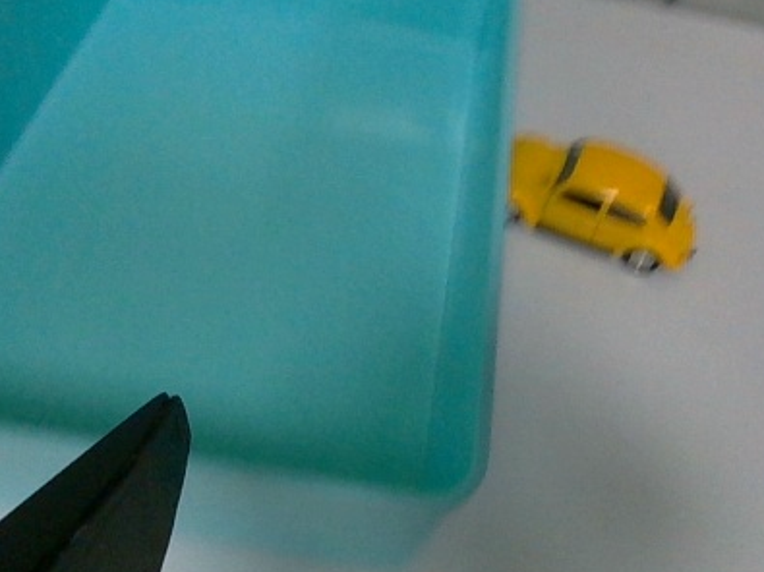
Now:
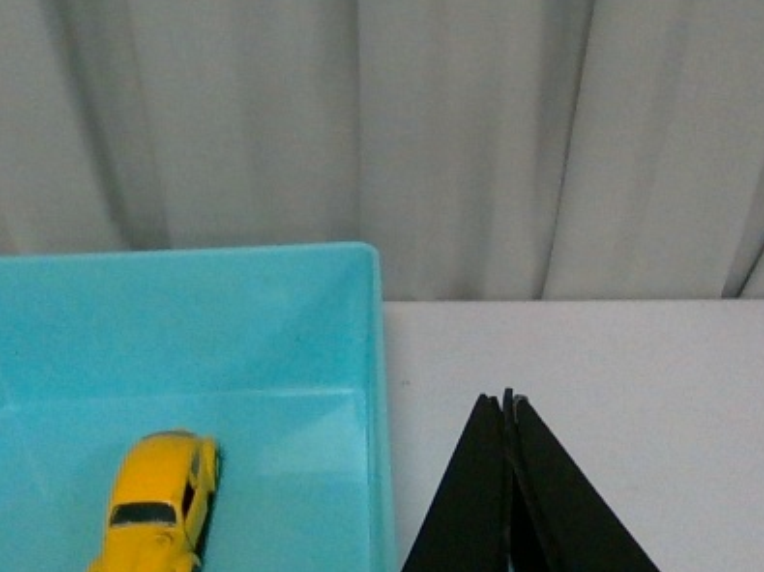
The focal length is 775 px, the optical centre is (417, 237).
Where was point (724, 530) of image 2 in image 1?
out of view
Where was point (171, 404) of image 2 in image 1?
[280, 24]
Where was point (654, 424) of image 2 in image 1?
[759, 149]
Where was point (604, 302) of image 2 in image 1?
[739, 22]
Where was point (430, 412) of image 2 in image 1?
[535, 87]
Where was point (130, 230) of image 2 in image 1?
out of view
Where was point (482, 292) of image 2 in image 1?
out of view
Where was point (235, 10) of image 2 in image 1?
out of view
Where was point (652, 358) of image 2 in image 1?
out of view
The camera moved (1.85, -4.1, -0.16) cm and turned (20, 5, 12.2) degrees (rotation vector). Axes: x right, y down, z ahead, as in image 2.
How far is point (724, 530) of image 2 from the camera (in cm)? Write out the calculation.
Match in image 1: out of view, so can't triangulate
Depth ≈ 40.1 cm
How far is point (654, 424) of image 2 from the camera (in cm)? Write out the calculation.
Match in image 1: (759, 149)
Lens distortion: small
With the camera's turn undone = (759, 149) rotated by (-20, -5, -12.2) degrees = (686, 357)
Shift in y = 357 - 424 = -67 px
Pixels from centre = 357 - 237 = 120 px
Depth = (focal length × move down - pixels from centre × move ahead) / shift = (775 × (-4.1) - 120 × (-0.16)) / (-67) = (-3177.5 - (-19.2)) / (-67) = -3158.3 / (-67) = 47.1 cm
